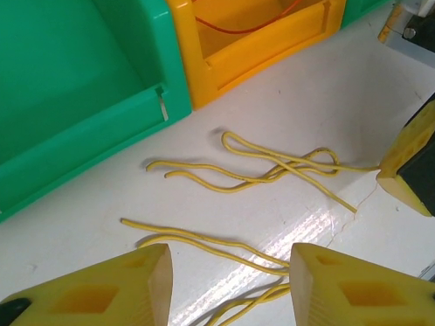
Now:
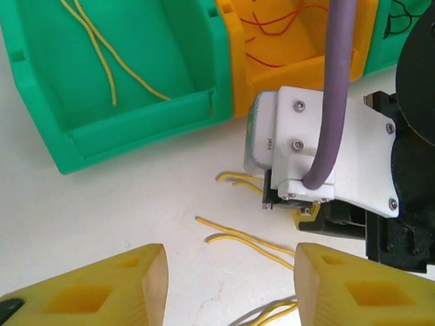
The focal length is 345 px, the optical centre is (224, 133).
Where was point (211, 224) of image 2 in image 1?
[141, 225]
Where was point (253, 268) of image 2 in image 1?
[197, 269]
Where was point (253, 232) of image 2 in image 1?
[195, 228]
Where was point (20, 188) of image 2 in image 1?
out of view
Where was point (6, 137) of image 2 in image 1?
out of view
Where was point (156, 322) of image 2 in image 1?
on the gripper
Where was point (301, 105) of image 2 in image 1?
moved
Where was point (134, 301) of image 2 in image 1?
on the gripper
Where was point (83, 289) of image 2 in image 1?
on the gripper
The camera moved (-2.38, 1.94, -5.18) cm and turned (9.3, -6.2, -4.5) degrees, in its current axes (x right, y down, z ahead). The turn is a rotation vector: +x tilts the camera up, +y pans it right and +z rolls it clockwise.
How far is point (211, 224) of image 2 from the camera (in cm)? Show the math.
In image 1: (141, 225)
Lens distortion: small
Without the rotation = (141, 225) rotated by (-9.3, 6.2, 4.5) degrees = (167, 280)
Parallax in y = 280 - 224 = 56 px
Pixels from centre = 280 - 133 = 147 px
Depth = (focal length * move down - pixels from centre * move ahead) / parallax = (345 * 1.94 - 147 * (-5.18)) / 56 = (669.3 - (-761.46)) / 56 = 1430.76 / 56 = 25.5 cm
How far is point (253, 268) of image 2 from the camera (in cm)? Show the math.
In image 1: (197, 269)
Lens distortion: small
Without the rotation = (197, 269) rotated by (-9.3, 6.2, 4.5) degrees = (220, 337)
Parallax in y = 337 - 268 = 69 px
Pixels from centre = 337 - 133 = 204 px
Depth = (focal length * move down - pixels from centre * move ahead) / parallax = (345 * 1.94 - 204 * (-5.18)) / 69 = (669.3 - (-1056.72)) / 69 = 1726.02 / 69 = 25.0 cm
